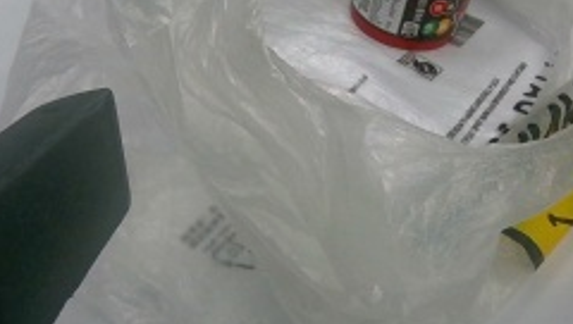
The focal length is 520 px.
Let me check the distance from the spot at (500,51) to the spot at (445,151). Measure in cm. distance from the spot at (500,51) to the spot at (445,151) is roughly 18.5 cm
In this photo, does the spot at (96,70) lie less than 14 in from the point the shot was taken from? yep
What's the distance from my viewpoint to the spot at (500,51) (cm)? Measured from the camera, the spot at (500,51) is 28.5 cm away.
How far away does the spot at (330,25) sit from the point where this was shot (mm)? Along the camera's viewing axis, the spot at (330,25) is 284 mm out.
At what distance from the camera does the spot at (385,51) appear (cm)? From where the picture was taken, the spot at (385,51) is about 27.5 cm away.
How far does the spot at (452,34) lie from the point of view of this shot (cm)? Relative to the camera, the spot at (452,34) sits at a depth of 28.1 cm.
